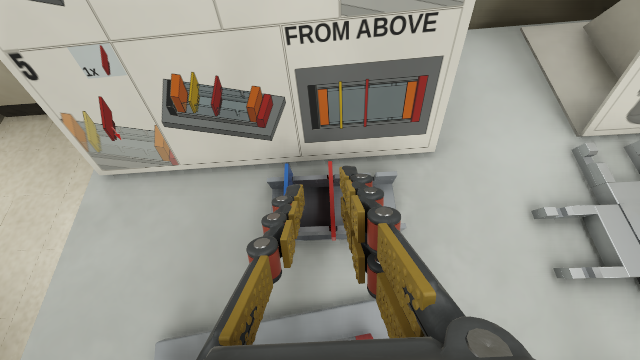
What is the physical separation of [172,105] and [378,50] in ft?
0.69

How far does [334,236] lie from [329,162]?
7.4 cm

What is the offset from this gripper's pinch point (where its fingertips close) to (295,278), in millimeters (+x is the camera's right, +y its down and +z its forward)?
(-27, 84, 63)

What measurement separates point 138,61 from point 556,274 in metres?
0.44

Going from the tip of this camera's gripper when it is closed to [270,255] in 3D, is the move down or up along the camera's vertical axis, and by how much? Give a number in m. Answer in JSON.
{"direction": "down", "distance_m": 0.017}

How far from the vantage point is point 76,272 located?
249mm

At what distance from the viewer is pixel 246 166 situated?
0.931 ft

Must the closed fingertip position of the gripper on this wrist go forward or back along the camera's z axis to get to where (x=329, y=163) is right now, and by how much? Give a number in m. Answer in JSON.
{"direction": "forward", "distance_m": 0.061}

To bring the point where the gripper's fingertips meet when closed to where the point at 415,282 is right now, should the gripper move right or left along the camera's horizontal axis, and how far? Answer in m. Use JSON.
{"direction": "right", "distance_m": 0.026}

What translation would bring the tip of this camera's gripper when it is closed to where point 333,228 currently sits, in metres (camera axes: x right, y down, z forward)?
(0.011, 0.026, 0.036)

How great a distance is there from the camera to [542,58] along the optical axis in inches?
12.29

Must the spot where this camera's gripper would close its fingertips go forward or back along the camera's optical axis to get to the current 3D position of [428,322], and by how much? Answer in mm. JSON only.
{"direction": "back", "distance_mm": 109}

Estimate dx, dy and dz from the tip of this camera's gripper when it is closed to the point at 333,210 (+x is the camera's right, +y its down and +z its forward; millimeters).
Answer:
(11, 11, 42)

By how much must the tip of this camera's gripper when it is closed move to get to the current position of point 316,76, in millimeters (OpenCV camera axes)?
(-5, -117, 48)

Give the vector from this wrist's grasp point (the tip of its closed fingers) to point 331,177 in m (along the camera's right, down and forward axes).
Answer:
(0.010, -0.020, 0.055)

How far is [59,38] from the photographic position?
0.642 ft

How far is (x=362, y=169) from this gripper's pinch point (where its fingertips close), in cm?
11.9

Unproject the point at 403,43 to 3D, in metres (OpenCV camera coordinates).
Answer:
(0.074, -0.121, 0.199)

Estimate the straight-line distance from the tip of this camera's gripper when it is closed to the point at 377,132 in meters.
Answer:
0.13

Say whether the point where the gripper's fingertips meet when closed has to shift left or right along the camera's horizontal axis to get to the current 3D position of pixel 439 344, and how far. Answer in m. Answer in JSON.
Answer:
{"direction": "right", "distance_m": 0.025}
